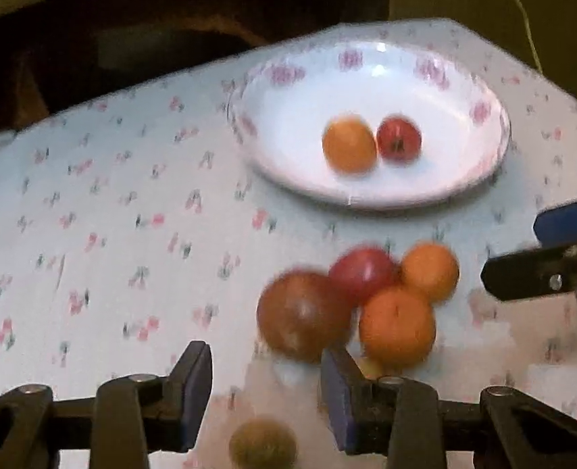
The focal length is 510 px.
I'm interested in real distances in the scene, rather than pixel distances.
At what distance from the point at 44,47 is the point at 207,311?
1.022 ft

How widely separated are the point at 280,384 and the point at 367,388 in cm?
11.8

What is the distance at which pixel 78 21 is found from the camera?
1.357 feet

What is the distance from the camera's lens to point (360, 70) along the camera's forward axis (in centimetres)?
37.7

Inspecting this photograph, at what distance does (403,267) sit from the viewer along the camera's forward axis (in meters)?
0.246

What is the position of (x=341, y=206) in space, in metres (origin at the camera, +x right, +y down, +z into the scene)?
(0.031, -0.017, 0.298)

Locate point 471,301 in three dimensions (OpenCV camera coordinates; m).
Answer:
(0.096, 0.034, 0.249)

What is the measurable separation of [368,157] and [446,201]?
55 millimetres

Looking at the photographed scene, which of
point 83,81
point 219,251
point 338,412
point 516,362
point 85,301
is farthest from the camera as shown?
point 83,81

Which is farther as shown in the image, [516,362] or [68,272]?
[68,272]

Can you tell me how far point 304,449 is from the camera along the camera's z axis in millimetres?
200

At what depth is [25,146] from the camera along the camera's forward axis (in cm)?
35.6

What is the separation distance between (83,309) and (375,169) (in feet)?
0.633

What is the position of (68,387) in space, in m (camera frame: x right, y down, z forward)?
(-0.105, 0.074, 0.218)

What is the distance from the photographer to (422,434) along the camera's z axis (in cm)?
8.0

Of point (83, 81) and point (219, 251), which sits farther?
point (83, 81)

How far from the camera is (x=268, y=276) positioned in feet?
0.870

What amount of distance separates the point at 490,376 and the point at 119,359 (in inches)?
7.04

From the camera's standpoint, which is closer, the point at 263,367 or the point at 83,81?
the point at 263,367

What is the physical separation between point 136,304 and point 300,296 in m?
0.094

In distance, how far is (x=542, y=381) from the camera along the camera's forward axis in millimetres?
214

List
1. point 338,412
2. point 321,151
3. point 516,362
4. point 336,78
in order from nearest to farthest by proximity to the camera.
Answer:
1. point 338,412
2. point 516,362
3. point 321,151
4. point 336,78

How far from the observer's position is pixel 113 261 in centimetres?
27.4
